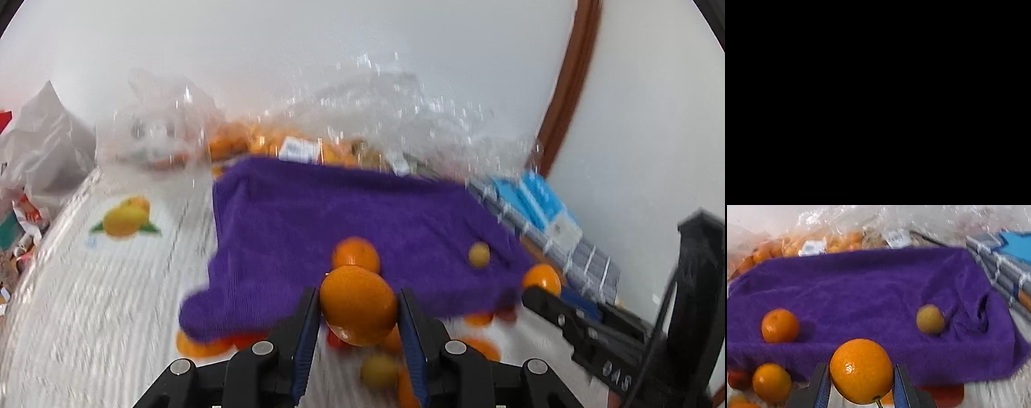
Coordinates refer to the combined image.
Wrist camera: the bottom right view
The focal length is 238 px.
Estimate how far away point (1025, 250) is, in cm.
27.9
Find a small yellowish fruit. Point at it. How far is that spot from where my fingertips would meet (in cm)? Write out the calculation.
Where the fingertips would meet: at (863, 375), depth ≈ 12.9 cm
Small yellowish fruit: at (930, 320), depth ≈ 21.9 cm
Ahead = object depth − fingertip depth = 21.9 − 12.9 = 9.0 cm
Right of the fingertips ≈ 6.5 cm
Down from the fingertips ≈ -2.7 cm
Straight-line distance = √(ahead² + right² + down²) = √(9.0² + 6.5² + (-2.7)²) = 11.4 cm
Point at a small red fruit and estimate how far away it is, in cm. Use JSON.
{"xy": [740, 379], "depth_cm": 20.2}
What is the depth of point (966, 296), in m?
0.247
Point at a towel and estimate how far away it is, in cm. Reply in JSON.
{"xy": [869, 294], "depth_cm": 30.8}
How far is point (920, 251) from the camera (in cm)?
33.6
